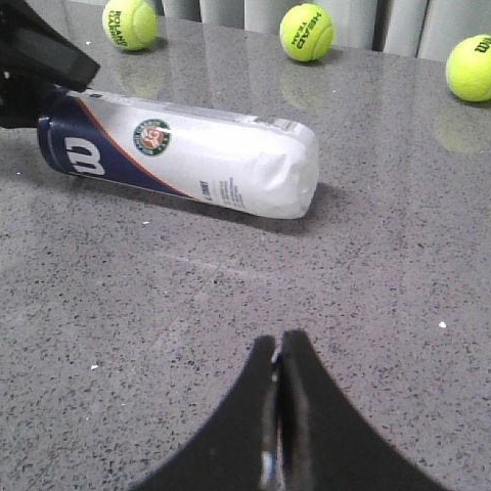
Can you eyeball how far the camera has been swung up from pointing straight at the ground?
48 deg.
